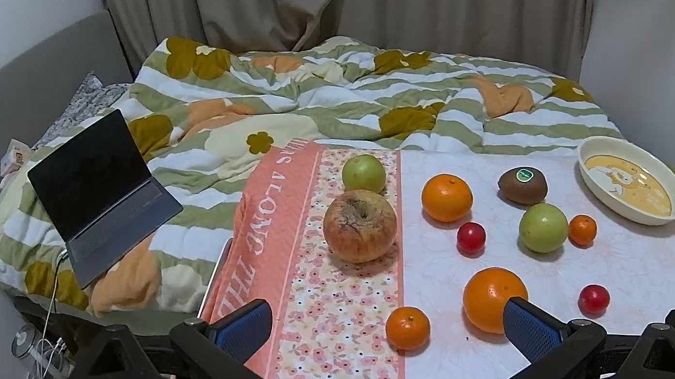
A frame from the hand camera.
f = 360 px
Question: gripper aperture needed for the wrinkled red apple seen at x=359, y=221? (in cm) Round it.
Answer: About 7cm across.

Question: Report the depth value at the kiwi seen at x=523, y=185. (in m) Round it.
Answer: I'd say 0.41m.

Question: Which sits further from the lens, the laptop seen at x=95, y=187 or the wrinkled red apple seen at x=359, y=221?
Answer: The laptop is deeper.

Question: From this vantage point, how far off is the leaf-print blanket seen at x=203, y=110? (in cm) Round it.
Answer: 89cm, roughly.

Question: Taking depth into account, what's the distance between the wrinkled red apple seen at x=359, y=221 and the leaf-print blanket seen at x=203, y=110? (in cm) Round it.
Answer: About 81cm apart.

